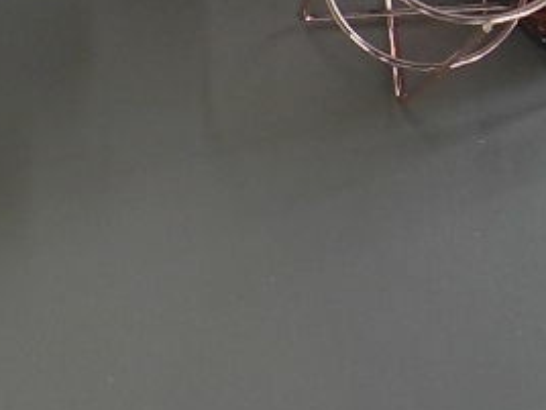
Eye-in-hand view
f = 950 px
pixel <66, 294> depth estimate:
0.428 meters
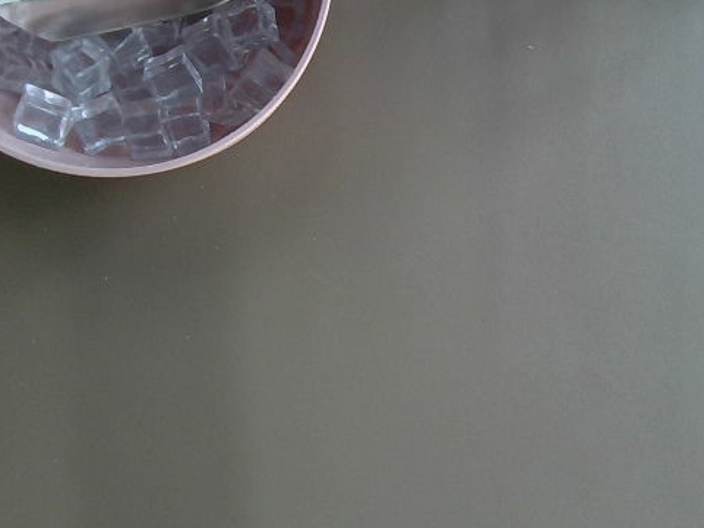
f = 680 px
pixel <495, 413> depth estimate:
0.401 meters
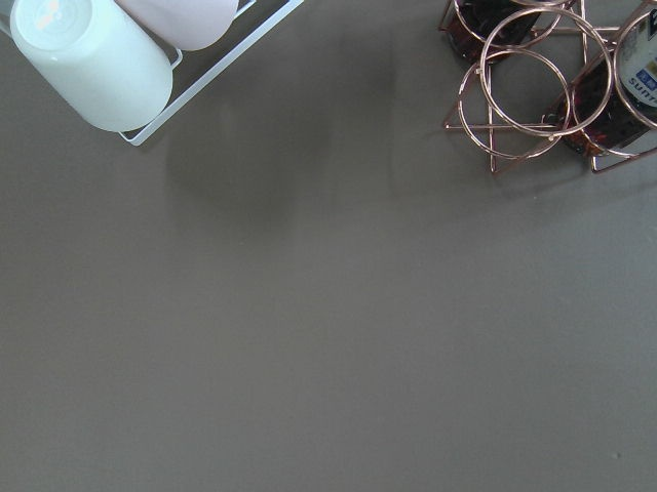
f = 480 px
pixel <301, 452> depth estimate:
0.406 meters
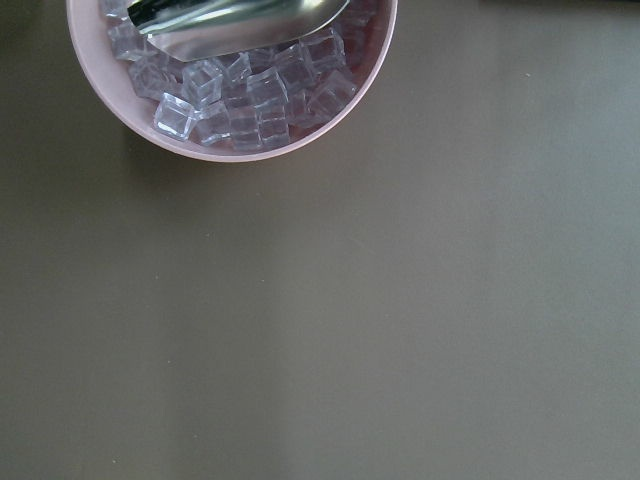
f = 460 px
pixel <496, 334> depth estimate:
0.369 meters
